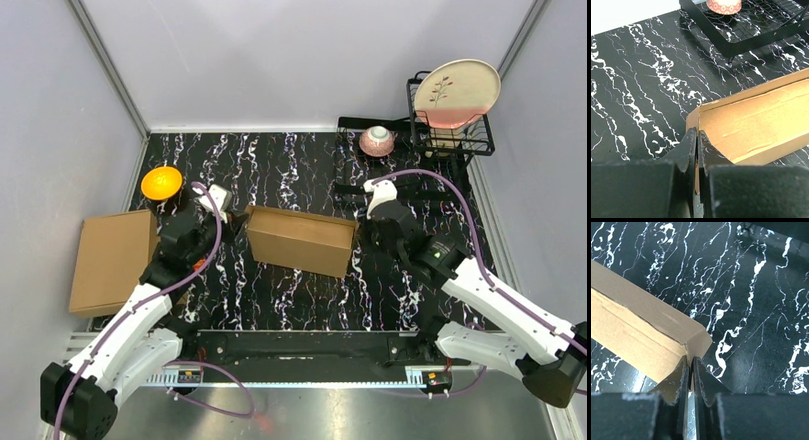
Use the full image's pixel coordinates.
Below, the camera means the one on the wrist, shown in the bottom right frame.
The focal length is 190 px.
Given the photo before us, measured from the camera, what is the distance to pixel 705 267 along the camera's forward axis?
1.183ft

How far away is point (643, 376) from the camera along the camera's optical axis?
0.35 metres

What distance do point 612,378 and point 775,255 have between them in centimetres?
37.7

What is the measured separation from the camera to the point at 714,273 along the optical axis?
0.36 m

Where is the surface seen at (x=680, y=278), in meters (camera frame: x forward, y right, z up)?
(0.363, -0.038, 0.099)

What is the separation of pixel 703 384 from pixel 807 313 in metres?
0.31

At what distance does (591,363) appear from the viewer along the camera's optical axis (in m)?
0.36

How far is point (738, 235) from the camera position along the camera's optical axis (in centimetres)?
36.1

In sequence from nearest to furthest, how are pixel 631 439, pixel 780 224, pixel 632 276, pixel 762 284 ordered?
1. pixel 631 439
2. pixel 780 224
3. pixel 762 284
4. pixel 632 276

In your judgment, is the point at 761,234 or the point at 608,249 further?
the point at 608,249

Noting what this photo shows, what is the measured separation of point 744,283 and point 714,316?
0.08m

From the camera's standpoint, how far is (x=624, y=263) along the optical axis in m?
0.38

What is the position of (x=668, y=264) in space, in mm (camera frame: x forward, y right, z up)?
(368, -60, 127)

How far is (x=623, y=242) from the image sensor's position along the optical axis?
383 mm

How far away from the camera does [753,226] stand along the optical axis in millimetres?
360

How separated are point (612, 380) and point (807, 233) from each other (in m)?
0.42

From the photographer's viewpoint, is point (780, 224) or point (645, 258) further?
point (645, 258)

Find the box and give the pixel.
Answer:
(612, 314)
